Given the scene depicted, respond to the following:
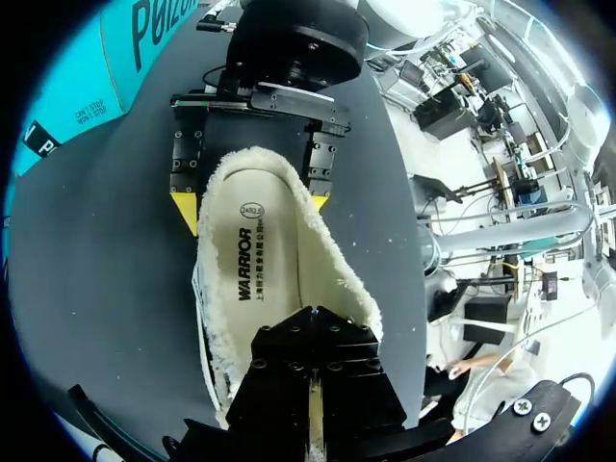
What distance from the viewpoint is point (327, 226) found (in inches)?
7.80

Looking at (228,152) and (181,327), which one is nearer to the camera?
(181,327)

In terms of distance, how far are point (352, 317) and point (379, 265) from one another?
0.454ft

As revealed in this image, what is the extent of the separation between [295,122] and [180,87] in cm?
15.1

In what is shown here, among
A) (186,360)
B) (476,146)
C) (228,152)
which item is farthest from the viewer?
(476,146)

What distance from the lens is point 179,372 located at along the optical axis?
11.5cm

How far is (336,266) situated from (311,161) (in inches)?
3.37

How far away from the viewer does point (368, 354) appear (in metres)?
0.072

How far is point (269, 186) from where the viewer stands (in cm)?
14.4

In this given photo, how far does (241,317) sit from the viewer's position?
13.0 cm

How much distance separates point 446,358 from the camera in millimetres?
1415

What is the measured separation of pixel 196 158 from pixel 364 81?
34.2cm

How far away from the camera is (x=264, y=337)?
0.076 m

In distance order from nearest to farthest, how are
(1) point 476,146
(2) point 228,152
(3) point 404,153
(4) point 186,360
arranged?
(4) point 186,360, (2) point 228,152, (3) point 404,153, (1) point 476,146

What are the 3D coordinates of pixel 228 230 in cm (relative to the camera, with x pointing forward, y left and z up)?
(13.3, 5.9, 0.4)

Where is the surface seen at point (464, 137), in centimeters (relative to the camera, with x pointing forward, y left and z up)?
(241.4, -253.5, 167.3)

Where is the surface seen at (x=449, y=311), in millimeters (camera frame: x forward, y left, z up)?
(732, -623, -342)

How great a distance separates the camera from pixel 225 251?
13.1 centimetres

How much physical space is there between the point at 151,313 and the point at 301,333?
0.132m

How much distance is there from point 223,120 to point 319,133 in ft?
0.346

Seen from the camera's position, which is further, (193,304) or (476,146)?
(476,146)

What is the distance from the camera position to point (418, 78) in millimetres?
1248
